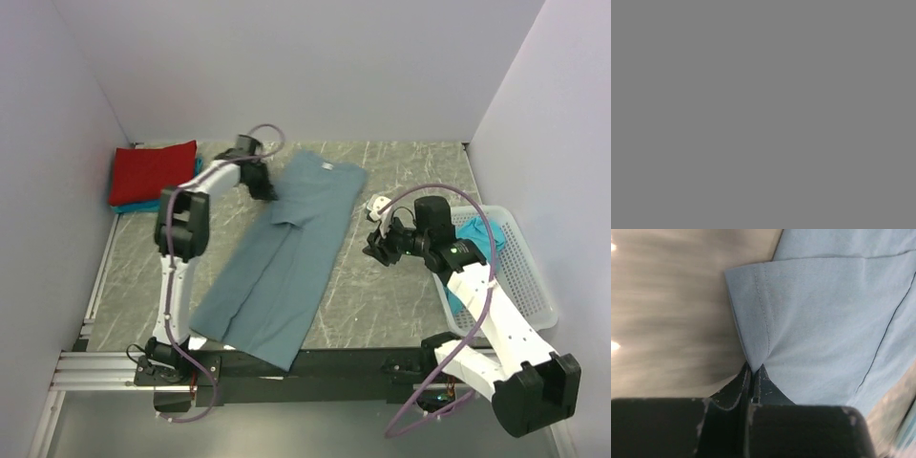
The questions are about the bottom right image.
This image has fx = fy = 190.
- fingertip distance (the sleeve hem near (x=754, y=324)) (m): 0.036
